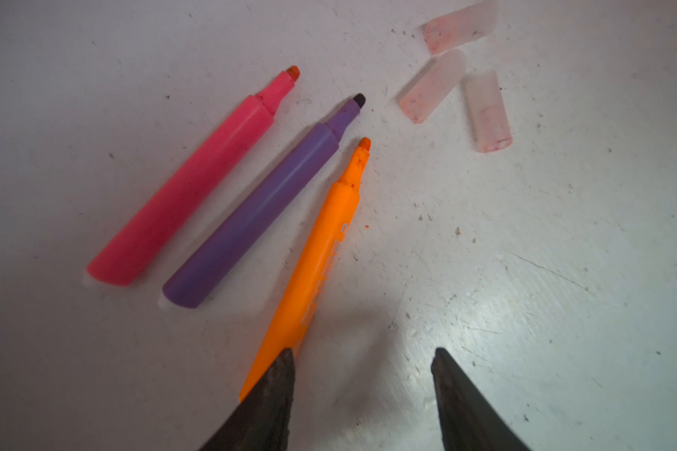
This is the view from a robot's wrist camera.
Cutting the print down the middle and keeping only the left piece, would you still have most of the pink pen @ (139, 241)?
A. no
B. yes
B.
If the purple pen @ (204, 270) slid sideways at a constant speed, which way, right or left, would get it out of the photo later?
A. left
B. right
B.
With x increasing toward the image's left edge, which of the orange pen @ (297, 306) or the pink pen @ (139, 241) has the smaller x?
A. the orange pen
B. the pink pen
A.
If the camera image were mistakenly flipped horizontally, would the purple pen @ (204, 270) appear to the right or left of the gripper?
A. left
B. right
B.
